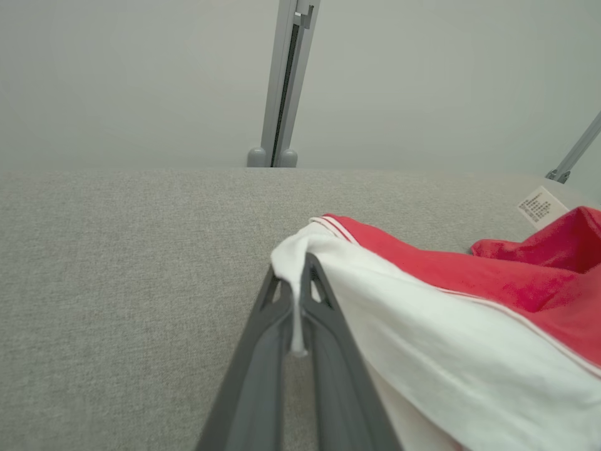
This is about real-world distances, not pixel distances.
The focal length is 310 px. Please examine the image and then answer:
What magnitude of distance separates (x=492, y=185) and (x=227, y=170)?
377mm

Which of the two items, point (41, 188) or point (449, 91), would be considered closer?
point (41, 188)

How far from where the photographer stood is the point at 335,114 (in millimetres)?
675

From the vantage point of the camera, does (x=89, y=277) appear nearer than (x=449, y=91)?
Yes

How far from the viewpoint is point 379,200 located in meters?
0.332

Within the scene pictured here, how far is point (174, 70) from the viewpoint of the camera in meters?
0.528

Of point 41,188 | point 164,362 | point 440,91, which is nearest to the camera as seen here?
point 164,362

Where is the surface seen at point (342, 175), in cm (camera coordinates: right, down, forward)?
(5.1, -6.1, 37.7)

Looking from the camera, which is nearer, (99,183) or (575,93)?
(99,183)

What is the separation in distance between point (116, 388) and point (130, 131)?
21.38 inches

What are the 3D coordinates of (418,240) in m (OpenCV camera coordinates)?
(0.109, 0.014, 0.279)

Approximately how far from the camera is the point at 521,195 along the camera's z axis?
44.0cm

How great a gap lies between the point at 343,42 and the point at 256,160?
28.5 cm

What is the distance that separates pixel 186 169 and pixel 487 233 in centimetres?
32.6

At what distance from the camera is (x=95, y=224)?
0.736ft

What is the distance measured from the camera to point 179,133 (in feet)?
1.959

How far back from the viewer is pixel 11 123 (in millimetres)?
497

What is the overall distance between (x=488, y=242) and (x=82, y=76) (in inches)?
24.23

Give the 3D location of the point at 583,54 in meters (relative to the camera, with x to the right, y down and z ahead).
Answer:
(0.722, -0.440, 0.753)

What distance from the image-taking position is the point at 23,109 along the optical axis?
1.610 ft

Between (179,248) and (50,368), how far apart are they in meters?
0.100

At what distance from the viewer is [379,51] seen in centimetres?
61.0

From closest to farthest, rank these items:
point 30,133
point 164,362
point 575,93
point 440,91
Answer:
1. point 164,362
2. point 30,133
3. point 440,91
4. point 575,93
